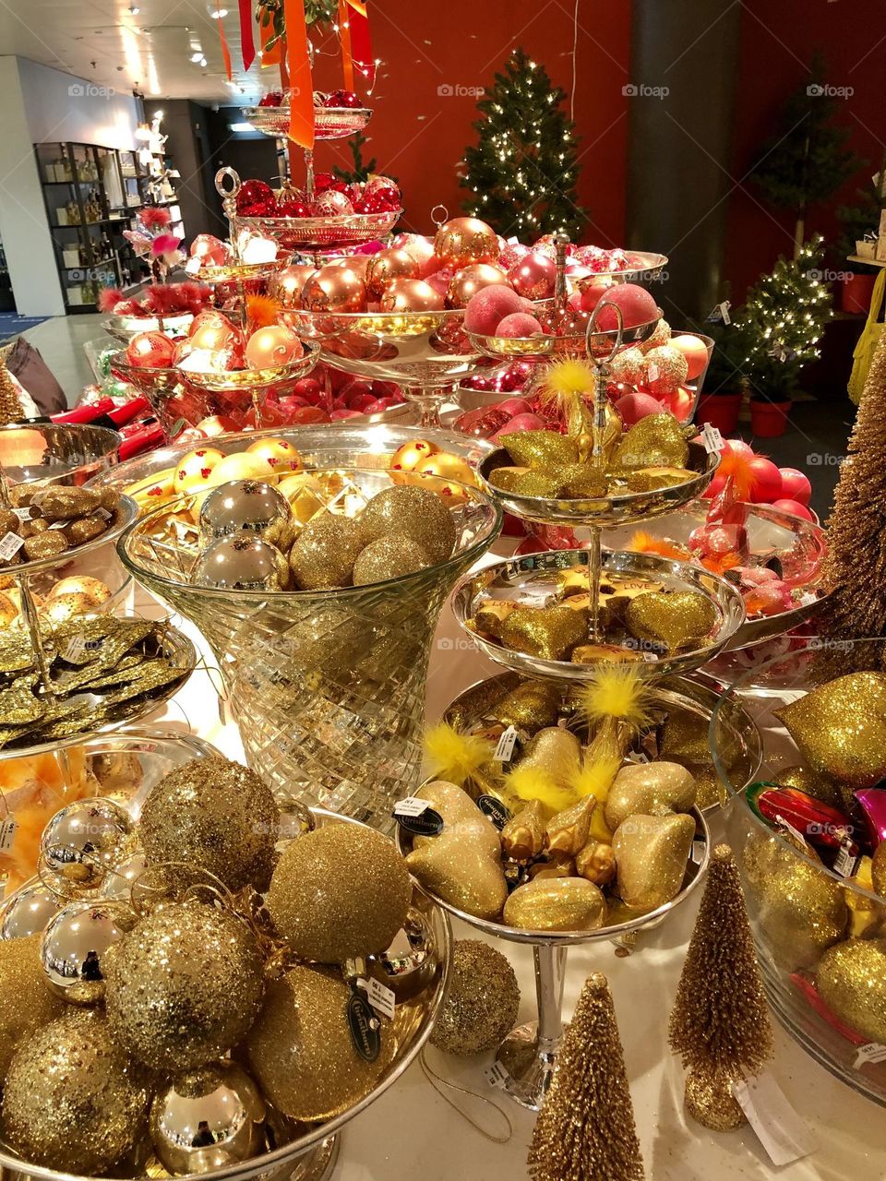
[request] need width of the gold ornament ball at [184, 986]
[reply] Somewhere near 10cm.
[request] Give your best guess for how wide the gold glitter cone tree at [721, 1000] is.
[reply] My estimate is 6cm.
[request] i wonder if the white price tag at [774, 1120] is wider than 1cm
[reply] Yes.
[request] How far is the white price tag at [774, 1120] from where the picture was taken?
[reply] About 87cm from the camera.
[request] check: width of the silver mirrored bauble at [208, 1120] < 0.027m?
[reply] No.
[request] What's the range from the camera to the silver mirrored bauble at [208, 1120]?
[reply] It's roughly 71cm from the lens.
